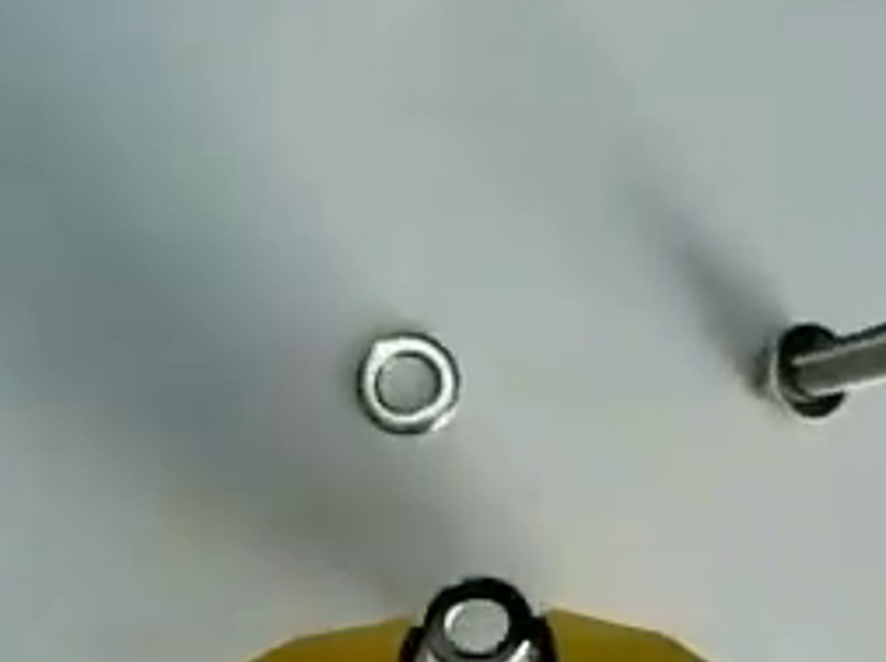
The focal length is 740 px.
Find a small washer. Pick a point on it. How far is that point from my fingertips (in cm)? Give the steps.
Where the fingertips would meet: pixel (500, 597), depth: about 12.8 cm
Small washer: pixel (404, 352), depth: about 13.8 cm
Ahead = object depth - fingertip depth = 13.8 - 12.8 = 1.0 cm
Right of the fingertips: about -1.8 cm
Down from the fingertips: about -4.5 cm
Distance = sqrt(ahead^2 + right^2 + down^2) = sqrt(1.0^2 + (-1.8)^2 + (-4.5)^2) = 4.9 cm
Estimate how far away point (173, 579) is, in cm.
12.8
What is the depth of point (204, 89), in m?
0.149
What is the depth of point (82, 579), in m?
0.127
